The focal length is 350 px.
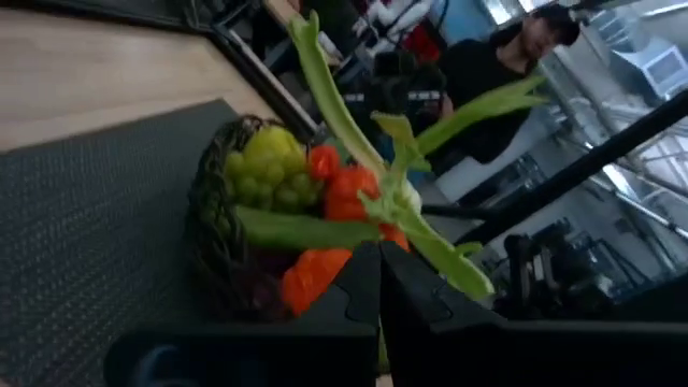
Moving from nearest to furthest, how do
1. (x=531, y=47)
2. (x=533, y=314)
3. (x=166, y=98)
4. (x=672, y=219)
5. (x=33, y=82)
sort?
(x=33, y=82) < (x=166, y=98) < (x=533, y=314) < (x=531, y=47) < (x=672, y=219)

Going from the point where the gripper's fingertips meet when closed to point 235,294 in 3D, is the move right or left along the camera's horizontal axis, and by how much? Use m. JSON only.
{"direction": "left", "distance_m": 0.092}

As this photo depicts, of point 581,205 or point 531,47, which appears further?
point 581,205

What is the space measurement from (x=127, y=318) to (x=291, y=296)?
0.412ft

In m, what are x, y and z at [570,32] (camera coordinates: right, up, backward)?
(0.920, 0.674, -1.415)

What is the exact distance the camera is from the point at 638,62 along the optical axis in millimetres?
4061

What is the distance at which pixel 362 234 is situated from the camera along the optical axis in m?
0.321

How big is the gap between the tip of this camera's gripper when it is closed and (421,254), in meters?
0.185

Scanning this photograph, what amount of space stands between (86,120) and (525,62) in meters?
1.761

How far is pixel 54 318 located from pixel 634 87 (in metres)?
5.735

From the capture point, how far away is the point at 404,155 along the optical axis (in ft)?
0.885

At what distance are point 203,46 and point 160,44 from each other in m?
0.141

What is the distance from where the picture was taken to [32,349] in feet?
0.690

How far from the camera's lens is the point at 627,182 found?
4.742 metres

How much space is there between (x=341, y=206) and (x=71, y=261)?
0.723ft

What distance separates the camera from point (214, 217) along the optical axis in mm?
267

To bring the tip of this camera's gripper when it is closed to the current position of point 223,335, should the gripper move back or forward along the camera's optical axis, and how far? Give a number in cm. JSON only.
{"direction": "back", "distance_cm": 7.5}

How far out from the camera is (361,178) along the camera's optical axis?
351 millimetres

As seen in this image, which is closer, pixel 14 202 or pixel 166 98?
pixel 14 202

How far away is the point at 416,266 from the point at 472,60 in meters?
1.818

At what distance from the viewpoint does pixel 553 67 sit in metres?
4.726

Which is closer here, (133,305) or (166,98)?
(133,305)

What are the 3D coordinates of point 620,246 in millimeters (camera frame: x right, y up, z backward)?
(3737, -681, -4690)

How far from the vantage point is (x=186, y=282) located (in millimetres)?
323

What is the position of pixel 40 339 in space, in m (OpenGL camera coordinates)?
(-0.192, -0.089, -0.216)

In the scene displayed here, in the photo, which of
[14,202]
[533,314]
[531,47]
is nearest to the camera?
[14,202]

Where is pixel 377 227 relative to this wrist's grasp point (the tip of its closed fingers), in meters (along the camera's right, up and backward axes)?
(0.020, -0.010, -0.223)
